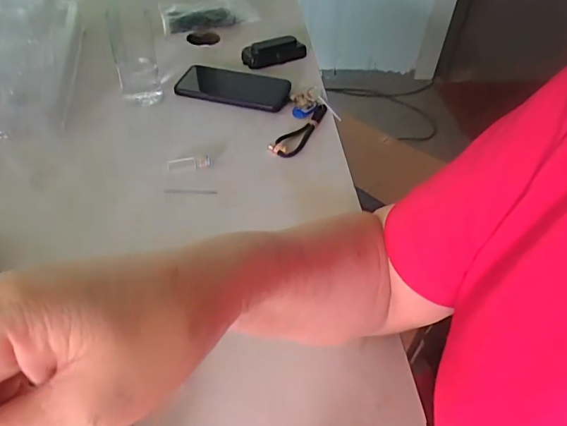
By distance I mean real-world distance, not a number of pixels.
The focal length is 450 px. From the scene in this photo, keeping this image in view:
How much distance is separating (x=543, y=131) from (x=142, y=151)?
53.6 centimetres

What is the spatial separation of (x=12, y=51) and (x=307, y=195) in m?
0.396

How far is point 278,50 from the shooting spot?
2.593 feet

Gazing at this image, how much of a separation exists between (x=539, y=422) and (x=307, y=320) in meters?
0.141

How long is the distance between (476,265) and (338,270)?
3.43 inches

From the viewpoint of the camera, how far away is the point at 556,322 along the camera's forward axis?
0.210 m

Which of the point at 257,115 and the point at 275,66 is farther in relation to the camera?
the point at 275,66

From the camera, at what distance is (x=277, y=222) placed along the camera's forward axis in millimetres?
541

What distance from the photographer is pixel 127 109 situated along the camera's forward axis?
2.165 ft

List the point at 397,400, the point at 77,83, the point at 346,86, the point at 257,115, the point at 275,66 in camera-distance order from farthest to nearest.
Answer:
the point at 346,86 → the point at 275,66 → the point at 257,115 → the point at 77,83 → the point at 397,400

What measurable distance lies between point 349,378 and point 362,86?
2.394 metres

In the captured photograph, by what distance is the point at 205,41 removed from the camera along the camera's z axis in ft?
2.895

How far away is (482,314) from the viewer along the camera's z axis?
0.241 metres

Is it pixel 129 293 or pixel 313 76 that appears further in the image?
pixel 313 76

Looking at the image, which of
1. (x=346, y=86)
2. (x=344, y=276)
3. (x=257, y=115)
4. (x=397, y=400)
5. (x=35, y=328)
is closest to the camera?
(x=35, y=328)

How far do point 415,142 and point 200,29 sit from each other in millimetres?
1505

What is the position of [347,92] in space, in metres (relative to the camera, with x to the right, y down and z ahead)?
(0.373, -0.702, 2.639)

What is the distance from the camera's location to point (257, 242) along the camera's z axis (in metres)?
0.234

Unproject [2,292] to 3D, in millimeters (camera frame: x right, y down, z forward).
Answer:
(-93, 26, 150)

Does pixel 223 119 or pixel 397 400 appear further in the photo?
pixel 223 119

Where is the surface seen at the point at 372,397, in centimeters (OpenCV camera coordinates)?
(7.4, 15.5, 38.0)

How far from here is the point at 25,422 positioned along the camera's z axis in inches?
5.78

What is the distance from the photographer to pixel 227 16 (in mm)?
922
